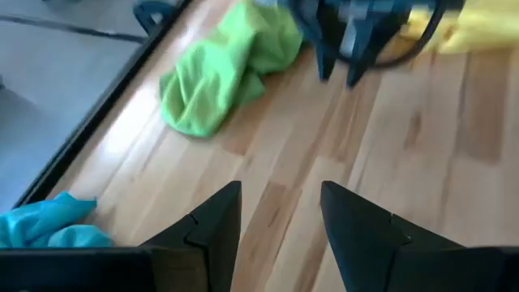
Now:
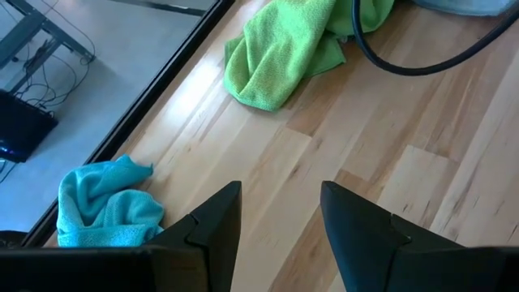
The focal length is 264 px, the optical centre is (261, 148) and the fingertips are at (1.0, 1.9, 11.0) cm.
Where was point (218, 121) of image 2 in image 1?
[159, 150]
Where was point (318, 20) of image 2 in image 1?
[240, 58]
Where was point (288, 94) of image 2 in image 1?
[220, 121]
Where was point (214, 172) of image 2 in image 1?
[159, 198]
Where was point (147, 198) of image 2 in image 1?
[94, 230]
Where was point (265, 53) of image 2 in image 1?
[197, 87]
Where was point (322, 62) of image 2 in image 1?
[246, 92]
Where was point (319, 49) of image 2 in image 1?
[244, 82]
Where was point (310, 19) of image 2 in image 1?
[234, 57]
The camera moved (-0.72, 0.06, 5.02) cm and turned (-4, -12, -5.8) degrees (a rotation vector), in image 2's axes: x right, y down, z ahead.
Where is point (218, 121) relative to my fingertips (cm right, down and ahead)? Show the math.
Same point in image 1: (159, 150)
Lens distortion: small
With the camera's turn undone = (159, 150) rotated by (4, 12, 5.8) degrees = (220, 125)
Parallax in y = 125 - 121 = 4 px, too small to triangulate
Depth by eye ~ 35.7 cm
Right of the camera = (x - centre x) * depth / focal length = (218 - 261) * 35.7 / 264 = -5.8 cm
Down from the camera = (y - centre y) * depth / focal length = (121 - 148) * 35.7 / 264 = -3.7 cm
From the fingertips = (right, down, depth) - fingertips = (-5.8, -3.7, 35.7) - (1.0, 1.9, 11.0) = (-6.8, -5.6, 24.7) cm
Between the fingers? no
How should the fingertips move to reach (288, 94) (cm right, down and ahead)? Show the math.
Same point in image 1: (220, 121)
Lens distortion: small
With the camera's turn undone = (220, 121) rotated by (4, 12, 5.8) degrees = (279, 101)
Parallax in x = 279 - 288 = -9 px, too small to triangulate
Depth by eye ~ 31.7 cm
Right of the camera = (x - centre x) * depth / focal length = (288 - 261) * 31.7 / 264 = 3.2 cm
Down from the camera = (y - centre y) * depth / focal length = (94 - 148) * 31.7 / 264 = -6.5 cm
From the fingertips = (right, down, depth) - fingertips = (3.2, -6.5, 31.7) - (1.0, 1.9, 11.0) = (2.2, -8.4, 20.7) cm
Between the fingers? no
